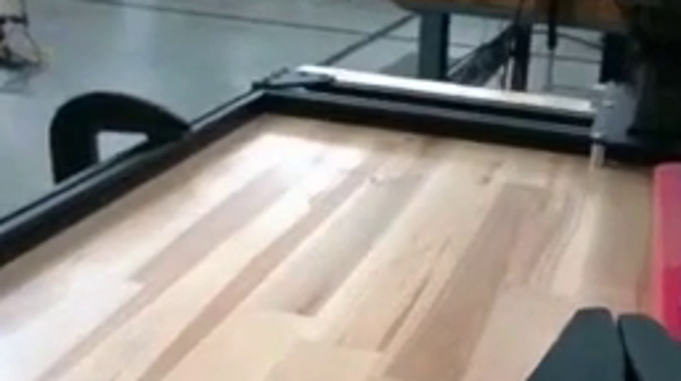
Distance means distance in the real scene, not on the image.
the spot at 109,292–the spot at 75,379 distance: 3.3 inches
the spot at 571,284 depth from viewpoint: 20.1 inches
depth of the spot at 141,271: 21.1 inches
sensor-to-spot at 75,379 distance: 17.1 inches
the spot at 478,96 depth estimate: 33.4 inches
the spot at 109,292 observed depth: 20.2 inches
